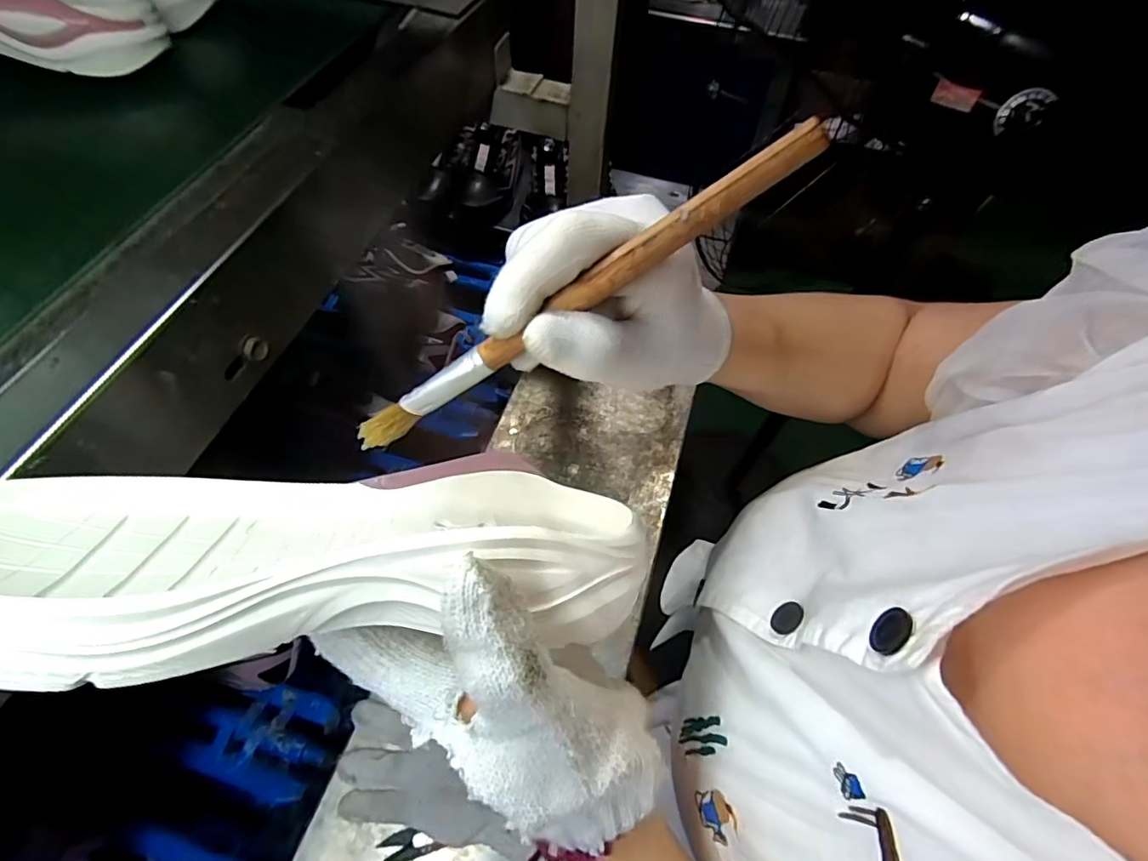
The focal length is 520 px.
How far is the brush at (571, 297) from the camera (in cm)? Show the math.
Opposite edges: (360, 445), (827, 127)
Actual size across the line of sight ≈ 19.7 cm
Size in pixels = sqrt((827 - 360)^2 + (445 - 127)^2) = 565 px
Distance from the camera = focal length * actual size / size in pixels = 520 * 19.7 / 565 = 18.1 cm
